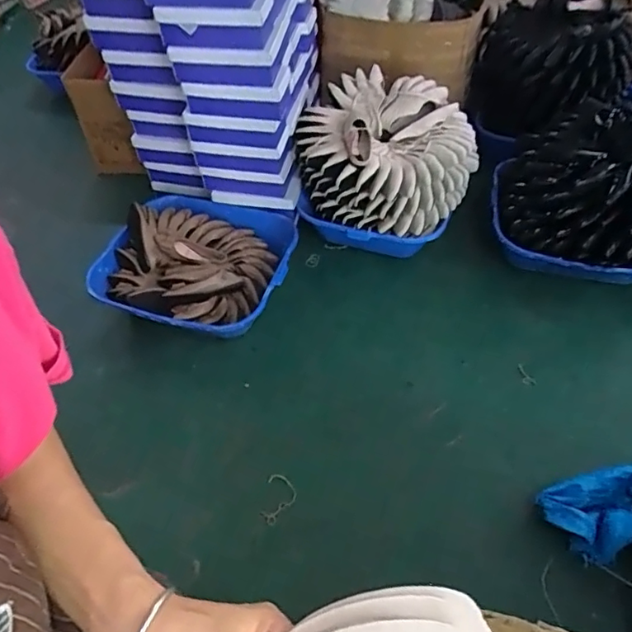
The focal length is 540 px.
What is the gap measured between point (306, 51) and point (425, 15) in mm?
488

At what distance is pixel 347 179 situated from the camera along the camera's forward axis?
1667 mm

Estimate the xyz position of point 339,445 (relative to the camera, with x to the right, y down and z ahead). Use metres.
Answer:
(0.065, 0.356, 1.511)

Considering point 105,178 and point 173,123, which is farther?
point 105,178

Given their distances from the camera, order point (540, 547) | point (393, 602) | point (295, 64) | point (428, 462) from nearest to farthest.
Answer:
point (393, 602) < point (540, 547) < point (428, 462) < point (295, 64)

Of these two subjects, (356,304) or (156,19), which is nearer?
(156,19)

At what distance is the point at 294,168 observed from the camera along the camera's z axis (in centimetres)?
189.7

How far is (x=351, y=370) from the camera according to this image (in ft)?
5.66

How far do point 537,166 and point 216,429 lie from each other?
1229 mm

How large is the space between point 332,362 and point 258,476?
1.509ft

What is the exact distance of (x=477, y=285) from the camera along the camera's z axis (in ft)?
5.99

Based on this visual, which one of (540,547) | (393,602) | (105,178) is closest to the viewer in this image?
(393,602)

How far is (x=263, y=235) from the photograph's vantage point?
189.8 cm

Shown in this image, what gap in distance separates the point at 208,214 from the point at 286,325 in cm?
49.2

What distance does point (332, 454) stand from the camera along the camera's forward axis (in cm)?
149.4

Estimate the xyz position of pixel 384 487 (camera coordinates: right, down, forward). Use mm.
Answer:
(175, 441, 1417)

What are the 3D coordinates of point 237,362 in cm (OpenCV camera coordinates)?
(-25.2, 14.9, 174.4)

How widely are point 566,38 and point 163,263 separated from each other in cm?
146.6

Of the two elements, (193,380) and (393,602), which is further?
(193,380)

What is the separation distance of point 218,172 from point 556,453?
1388mm

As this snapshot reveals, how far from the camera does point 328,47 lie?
2.42m

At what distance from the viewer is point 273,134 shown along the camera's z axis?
1.67 meters

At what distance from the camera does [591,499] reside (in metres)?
1.29
